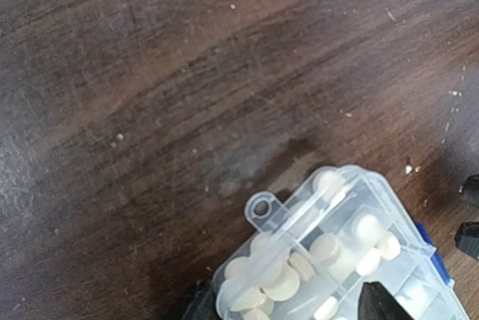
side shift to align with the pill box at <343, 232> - Right by 2 centimeters
